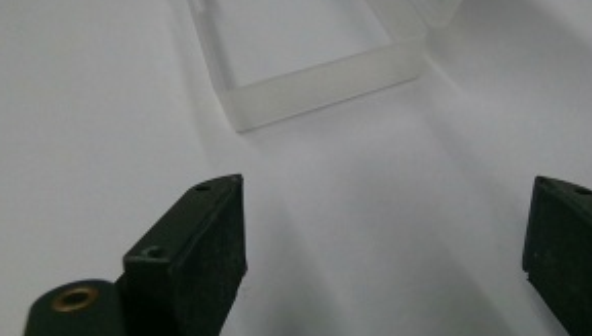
[request] What's the distance from my viewpoint to pixel (185,37)? Answer in centimetres.
[reply] 18.2 centimetres
[request] Depth comparison between pixel (394,91) and pixel (95,17): which is farther?
[reply] pixel (95,17)
[request] How far away does pixel (371,246) sit from the point where this was shot? Answer in centimetres.
[reply] 12.2 centimetres
[request] How far is pixel (588,294) located from pixel (95,17)? Answer in centimetres.
[reply] 20.3 centimetres
[request] how far away is pixel (588,294) from the camera in this shot
Answer in centimetres.
[reply] 7.0 centimetres
[request] Depth to pixel (502,3), please. Answer in centimetres.
[reply] 17.0 centimetres
